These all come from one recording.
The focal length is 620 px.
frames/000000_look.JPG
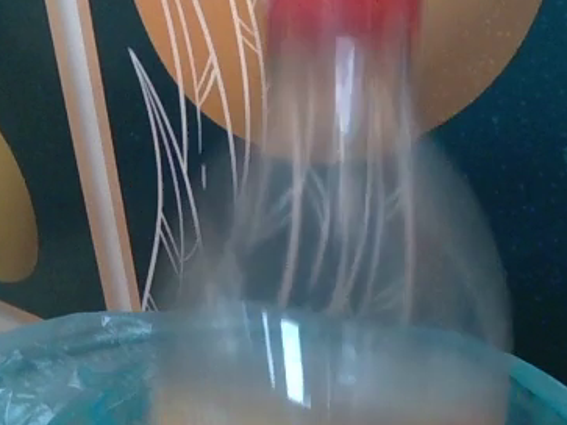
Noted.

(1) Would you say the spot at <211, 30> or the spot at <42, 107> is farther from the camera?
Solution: spot at <42, 107>
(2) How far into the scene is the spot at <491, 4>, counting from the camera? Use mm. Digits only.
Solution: 254
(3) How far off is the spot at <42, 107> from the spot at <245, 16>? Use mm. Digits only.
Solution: 197
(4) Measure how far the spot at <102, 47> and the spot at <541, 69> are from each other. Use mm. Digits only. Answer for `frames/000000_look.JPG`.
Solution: 262
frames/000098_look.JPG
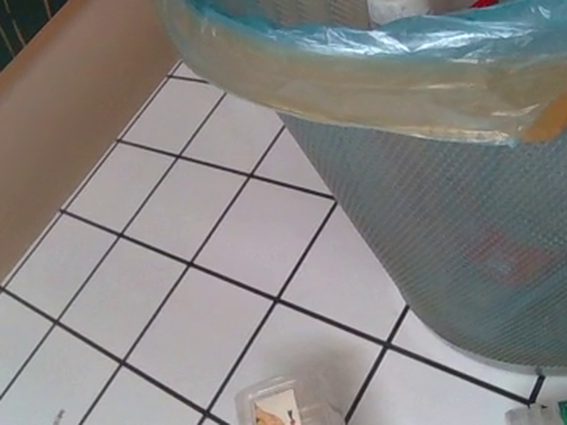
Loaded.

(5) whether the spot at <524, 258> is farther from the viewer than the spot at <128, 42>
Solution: no
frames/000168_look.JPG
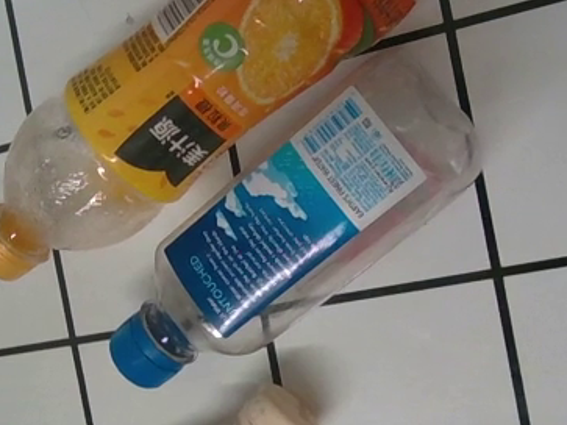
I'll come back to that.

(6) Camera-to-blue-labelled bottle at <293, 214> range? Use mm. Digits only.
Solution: 207
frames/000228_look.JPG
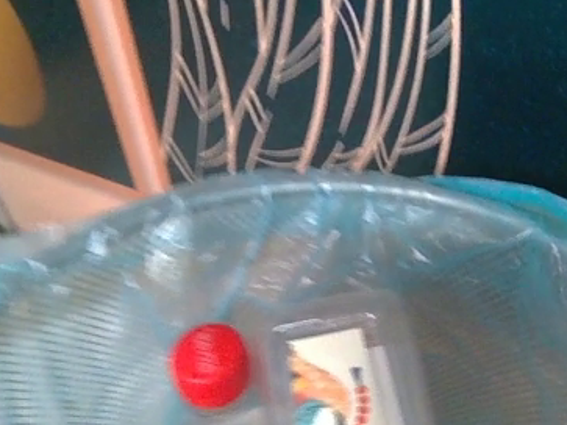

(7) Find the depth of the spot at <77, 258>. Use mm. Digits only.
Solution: 222
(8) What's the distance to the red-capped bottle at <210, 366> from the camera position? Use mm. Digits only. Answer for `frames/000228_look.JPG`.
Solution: 226
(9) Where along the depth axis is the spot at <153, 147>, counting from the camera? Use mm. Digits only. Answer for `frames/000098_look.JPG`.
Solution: 661
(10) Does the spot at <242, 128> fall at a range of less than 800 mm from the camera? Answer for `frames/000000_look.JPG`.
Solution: yes
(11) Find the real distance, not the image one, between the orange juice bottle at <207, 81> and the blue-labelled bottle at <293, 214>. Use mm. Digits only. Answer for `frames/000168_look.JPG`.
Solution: 56
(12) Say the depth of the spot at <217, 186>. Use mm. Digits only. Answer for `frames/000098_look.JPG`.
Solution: 583
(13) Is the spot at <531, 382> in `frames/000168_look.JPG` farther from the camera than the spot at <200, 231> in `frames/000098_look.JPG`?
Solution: no
